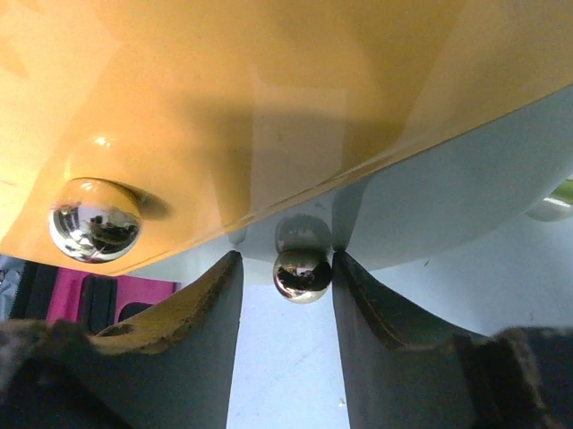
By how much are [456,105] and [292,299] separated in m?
0.09

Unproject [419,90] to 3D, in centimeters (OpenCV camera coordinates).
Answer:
(2.4, -2.2, 6.8)

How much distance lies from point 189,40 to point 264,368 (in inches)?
8.43

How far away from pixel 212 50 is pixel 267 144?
0.080ft

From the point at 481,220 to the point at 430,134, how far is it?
0.162ft

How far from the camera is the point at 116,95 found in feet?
0.23

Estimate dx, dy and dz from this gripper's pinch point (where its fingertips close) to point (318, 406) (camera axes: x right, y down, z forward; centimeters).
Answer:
(1.7, 8.1, 4.8)

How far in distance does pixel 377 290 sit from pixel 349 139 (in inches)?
1.67

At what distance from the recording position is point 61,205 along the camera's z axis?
0.09m

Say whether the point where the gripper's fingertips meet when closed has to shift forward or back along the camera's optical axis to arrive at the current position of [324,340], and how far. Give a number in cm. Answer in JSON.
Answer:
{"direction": "forward", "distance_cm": 5.9}

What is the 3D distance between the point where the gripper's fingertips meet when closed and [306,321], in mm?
85

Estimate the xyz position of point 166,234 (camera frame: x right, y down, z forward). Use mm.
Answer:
(-39, 7, 125)

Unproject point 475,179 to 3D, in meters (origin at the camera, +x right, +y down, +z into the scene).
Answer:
(0.046, -0.009, 0.092)

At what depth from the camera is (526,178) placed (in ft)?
0.30

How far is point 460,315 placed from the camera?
0.16m

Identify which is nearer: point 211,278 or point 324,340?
point 211,278

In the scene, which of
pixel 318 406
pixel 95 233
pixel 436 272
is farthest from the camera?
pixel 318 406

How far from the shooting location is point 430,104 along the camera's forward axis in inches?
2.79

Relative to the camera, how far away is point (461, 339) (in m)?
0.04

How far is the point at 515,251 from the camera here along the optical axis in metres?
0.15

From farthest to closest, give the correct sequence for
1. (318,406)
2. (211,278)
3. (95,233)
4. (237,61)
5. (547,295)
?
(318,406) → (547,295) → (211,278) → (95,233) → (237,61)

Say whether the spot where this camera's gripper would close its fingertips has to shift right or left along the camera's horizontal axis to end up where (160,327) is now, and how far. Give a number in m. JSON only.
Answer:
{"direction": "left", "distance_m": 0.026}

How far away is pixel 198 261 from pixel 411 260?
0.270 ft

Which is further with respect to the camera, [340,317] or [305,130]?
[340,317]

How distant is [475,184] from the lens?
9.5 centimetres

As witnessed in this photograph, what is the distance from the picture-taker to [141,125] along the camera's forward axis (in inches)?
3.09

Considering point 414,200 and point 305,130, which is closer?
point 305,130
